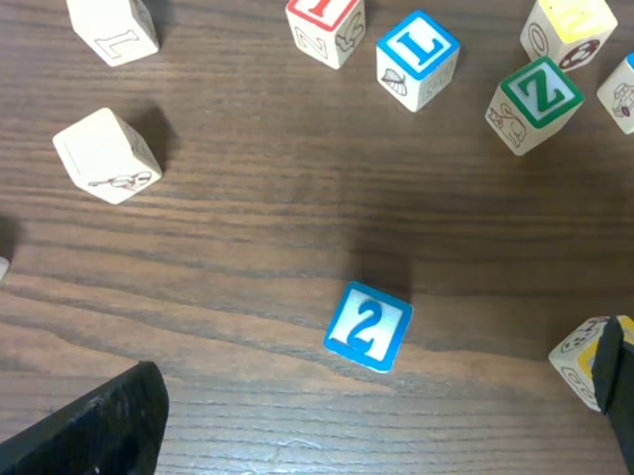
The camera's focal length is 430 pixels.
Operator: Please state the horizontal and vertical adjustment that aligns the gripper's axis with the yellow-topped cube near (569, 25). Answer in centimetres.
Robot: Right 9.7 centimetres and up 7.8 centimetres
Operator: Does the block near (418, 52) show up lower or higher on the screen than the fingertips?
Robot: Higher
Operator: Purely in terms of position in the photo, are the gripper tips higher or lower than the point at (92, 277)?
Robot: Lower
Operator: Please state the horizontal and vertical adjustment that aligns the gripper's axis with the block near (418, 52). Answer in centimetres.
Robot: Right 2.2 centimetres and up 6.6 centimetres
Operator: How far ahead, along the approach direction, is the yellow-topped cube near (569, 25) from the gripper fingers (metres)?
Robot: 0.163 metres
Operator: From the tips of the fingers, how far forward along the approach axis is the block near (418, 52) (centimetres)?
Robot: 15.3 centimetres
